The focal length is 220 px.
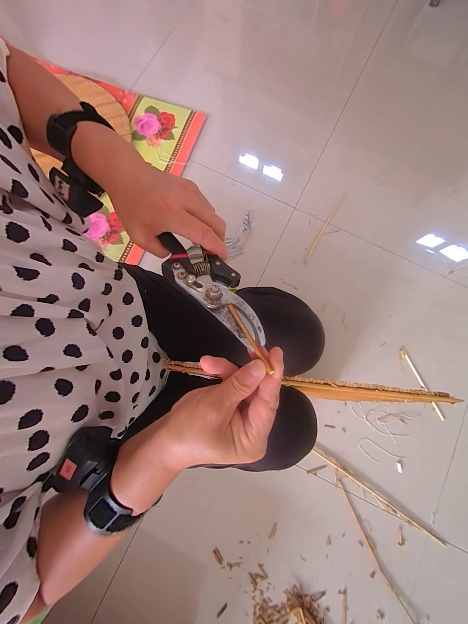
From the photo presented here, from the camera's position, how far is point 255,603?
583 millimetres

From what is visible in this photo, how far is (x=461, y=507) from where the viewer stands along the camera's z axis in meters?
0.64

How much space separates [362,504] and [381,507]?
5.7cm

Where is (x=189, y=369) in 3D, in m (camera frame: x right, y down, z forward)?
(-0.065, 0.085, 0.317)

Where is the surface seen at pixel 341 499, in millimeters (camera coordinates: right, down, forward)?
(320, 557, 637)

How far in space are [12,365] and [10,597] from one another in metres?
0.20

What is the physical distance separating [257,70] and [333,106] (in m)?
0.73

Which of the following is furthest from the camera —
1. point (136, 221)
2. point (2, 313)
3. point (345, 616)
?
point (345, 616)

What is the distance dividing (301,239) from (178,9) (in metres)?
1.56

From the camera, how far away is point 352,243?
774 mm

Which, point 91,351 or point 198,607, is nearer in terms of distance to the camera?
point 91,351

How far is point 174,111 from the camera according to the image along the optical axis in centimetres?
85.7

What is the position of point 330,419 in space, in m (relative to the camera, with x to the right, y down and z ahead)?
(0.308, 0.340, 0.681)

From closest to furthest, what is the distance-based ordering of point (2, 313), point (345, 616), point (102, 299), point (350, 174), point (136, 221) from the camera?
point (2, 313), point (136, 221), point (102, 299), point (345, 616), point (350, 174)

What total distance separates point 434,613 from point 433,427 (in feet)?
1.59

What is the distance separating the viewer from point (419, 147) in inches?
55.77

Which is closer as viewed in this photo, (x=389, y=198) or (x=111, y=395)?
(x=111, y=395)

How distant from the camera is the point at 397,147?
147.7 cm

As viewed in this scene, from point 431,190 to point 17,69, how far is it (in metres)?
2.43

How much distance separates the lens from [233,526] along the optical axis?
65.3cm

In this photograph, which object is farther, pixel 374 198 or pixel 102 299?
pixel 374 198

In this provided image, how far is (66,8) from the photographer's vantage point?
3.922 feet

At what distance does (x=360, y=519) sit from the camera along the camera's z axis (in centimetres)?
62.8
